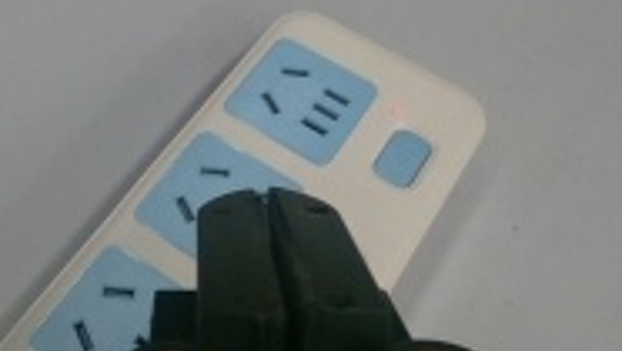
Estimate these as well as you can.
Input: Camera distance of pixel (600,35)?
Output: 29 centimeters
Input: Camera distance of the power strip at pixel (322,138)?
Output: 21 centimeters
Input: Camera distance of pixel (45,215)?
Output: 21 centimeters
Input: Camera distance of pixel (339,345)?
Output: 8 centimeters
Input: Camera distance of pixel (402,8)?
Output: 28 centimeters
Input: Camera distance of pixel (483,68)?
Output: 27 centimeters
